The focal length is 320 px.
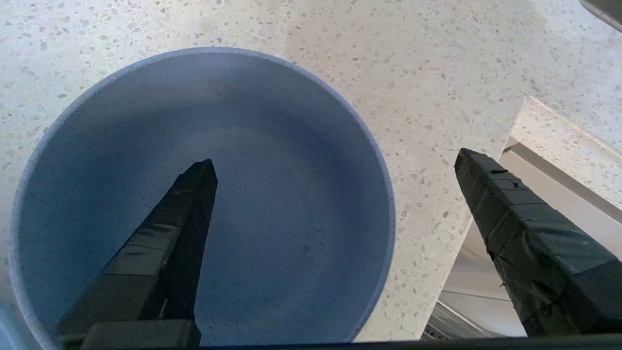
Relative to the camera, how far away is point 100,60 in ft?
0.568

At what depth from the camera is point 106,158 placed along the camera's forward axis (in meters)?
0.134

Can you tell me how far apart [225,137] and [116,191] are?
56 millimetres

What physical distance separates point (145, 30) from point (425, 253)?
20.6 centimetres

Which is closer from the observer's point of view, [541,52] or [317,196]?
[317,196]

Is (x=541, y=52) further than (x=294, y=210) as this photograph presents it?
Yes

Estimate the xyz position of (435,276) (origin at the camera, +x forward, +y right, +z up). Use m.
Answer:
(0.177, 0.070, -0.054)

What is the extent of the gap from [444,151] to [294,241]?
116mm

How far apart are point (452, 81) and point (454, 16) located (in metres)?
0.056

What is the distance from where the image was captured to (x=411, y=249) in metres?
0.179

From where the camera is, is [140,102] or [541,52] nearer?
[140,102]

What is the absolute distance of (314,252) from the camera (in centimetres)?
15.5

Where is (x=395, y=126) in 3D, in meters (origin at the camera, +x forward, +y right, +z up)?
(0.203, 0.054, 0.035)

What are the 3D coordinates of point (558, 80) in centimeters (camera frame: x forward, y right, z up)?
(22.9, 18.2, 7.3)

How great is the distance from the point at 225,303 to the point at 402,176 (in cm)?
12.1

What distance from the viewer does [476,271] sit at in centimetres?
55.0

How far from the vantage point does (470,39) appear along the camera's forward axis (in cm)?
23.1

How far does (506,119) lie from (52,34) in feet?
0.924

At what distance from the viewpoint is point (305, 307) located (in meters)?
0.143

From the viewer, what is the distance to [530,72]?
228 mm

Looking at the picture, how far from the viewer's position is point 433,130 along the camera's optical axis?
0.680 ft
